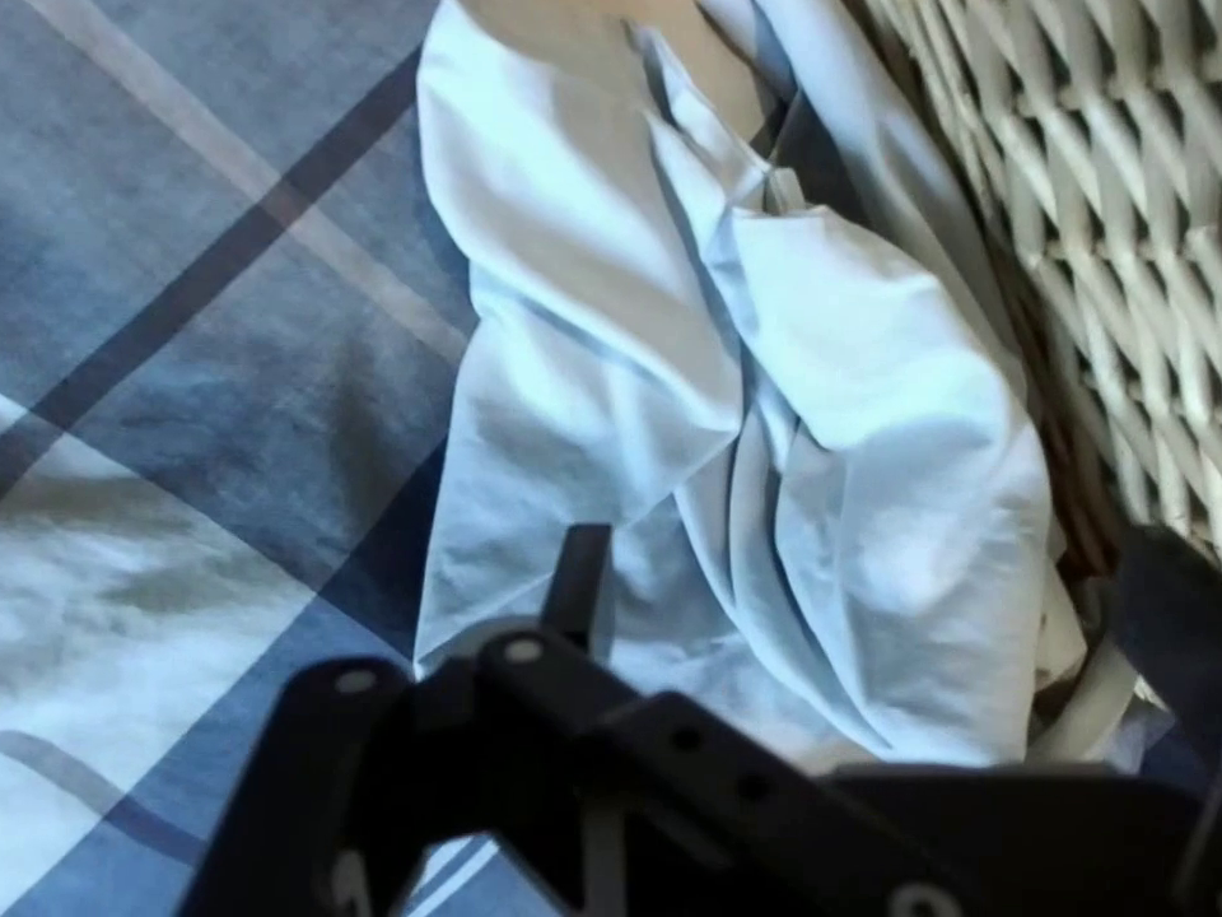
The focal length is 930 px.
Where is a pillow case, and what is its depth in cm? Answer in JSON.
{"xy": [880, 511], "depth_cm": 26.1}
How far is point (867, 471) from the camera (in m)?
0.267
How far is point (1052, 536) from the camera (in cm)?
28.6
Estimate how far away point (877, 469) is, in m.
0.265
